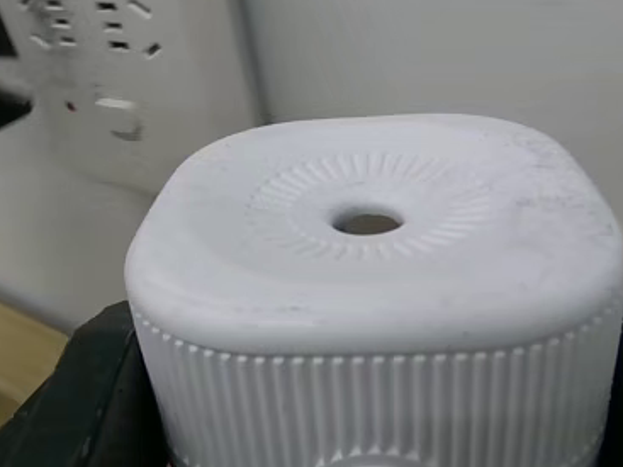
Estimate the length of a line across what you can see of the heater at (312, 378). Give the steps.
True size ≈ 5.0 cm
Edges: (150, 378), (611, 378)
Size in pixels = 611 − 150 = 461 px
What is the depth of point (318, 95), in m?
0.24
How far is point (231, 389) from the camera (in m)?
0.07
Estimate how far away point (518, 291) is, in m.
0.06
